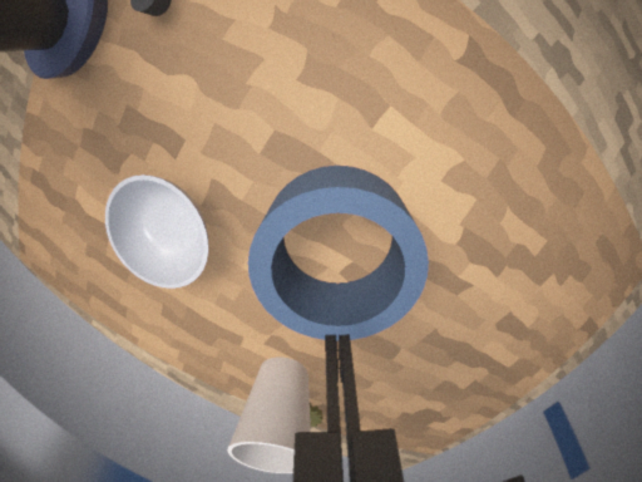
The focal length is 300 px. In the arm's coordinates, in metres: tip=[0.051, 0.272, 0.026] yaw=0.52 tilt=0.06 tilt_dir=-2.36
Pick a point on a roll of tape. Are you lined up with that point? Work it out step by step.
Roll of tape: pixel (337, 300)
Going straight down, the gripper lands at: (337, 251)
Error right in the image ≈ 0.000 m
Error up in the image ≈ -0.028 m
Image right, in the arm's axes = (cos(yaw), sin(yaw)) = (cos(0.52), sin(0.52)) = (0.868, 0.497)
Image up, in the arm's axes = (-sin(yaw), cos(yaw)) = (-0.497, 0.868)
Move = error right × image right + error up × image up = 0.000 × (0.868, 0.497) + (-0.028) × (-0.497, 0.868) = (0.014, -0.024) m
New position = tip + move = (0.051, 0.272) + (0.014, -0.024) = (0.065, 0.248) m
Distance to move = √(0.014² + (-0.024)²) = 0.028 m
Lined up (within 0.02 m)? 0.028 ≥ 0.02, so no
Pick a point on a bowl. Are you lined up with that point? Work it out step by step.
Bowl: pixel (157, 231)
Going straight down, the gripper lands at: (337, 251)
Error right in the image ≈ -0.139 m
Error up in the image ≈ 0.015 m
Image right, in the arm's axes = (cos(yaw), sin(yaw)) = (cos(0.52), sin(0.52)) = (0.868, 0.497)
Image up, in the arm's axes = (-sin(yaw), cos(yaw)) = (-0.497, 0.868)
Move = error right × image right + error up × image up = -0.139 × (0.868, 0.497) + 0.015 × (-0.497, 0.868) = (-0.128, -0.056) m
New position = tip + move = (0.051, 0.272) + (-0.128, -0.056) = (-0.077, 0.216) m
Distance to move = √((-0.128)² + (-0.056)²) = 0.140 m
Lined up (within 0.02 m)? 0.140 ≥ 0.02, so no
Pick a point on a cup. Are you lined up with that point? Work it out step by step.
Cup: pixel (272, 417)
Going straight down, the gripper lands at: (337, 251)
Error right in the image ≈ -0.046 m
Error up in the image ≈ -0.108 m
Image right, in the arm's axes = (cos(yaw), sin(yaw)) = (cos(0.52), sin(0.52)) = (0.868, 0.497)
Image up, in the arm's axes = (-sin(yaw), cos(yaw)) = (-0.497, 0.868)
Move = error right × image right + error up × image up = -0.046 × (0.868, 0.497) + (-0.108) × (-0.497, 0.868) = (0.014, -0.117) m
New position = tip + move = (0.051, 0.272) + (0.014, -0.117) = (0.065, 0.155) m
Distance to move = √(0.014² + (-0.117)²) = 0.118 m
Lined up (within 0.02 m)? 0.118 ≥ 0.02, so no
